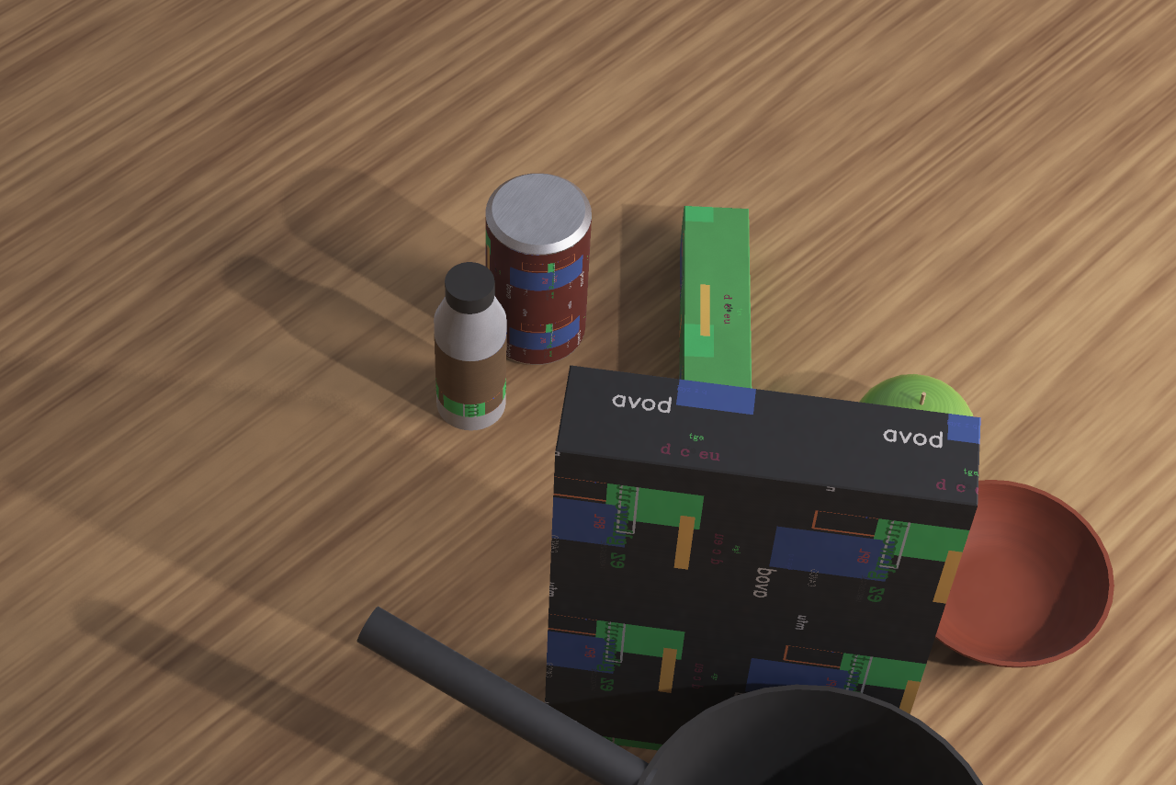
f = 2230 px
Work out how far the box at (715, 296) is from the camera's viewpoint.
1. 2.43 m
2. 0.87 m
3. 1.45 m
3. 1.45 m

What's the camera depth reading for the bowl at (1026, 580)?
1. 0.64 m
2. 1.38 m
2. 1.38 m

From the viewpoint of this shot, is the bottle at (470, 349) under 3 m away?
1. No
2. Yes
2. Yes

